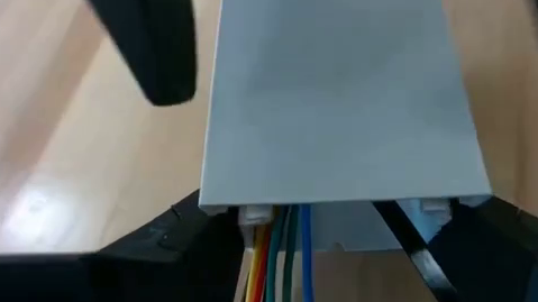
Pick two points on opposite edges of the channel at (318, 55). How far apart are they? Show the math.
Physical size ≈ 5.8 cm
Opposite edges: (216, 58), (455, 52)
Size in pixels = √((455 − 216)² + (58 − 52)²) = 239 px
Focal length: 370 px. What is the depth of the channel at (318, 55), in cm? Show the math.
Depth = focal length × physical size ÷ size in pixels = 370 × 5.8 ÷ 239 = 9.0 cm
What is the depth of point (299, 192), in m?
0.074
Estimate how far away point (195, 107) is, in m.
0.162
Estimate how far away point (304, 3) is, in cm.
9.9
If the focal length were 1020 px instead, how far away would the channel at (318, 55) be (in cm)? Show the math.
Depth = focal length × physical size ÷ size in pixels = 1020 × 5.8 ÷ 239 = 24.8 cm
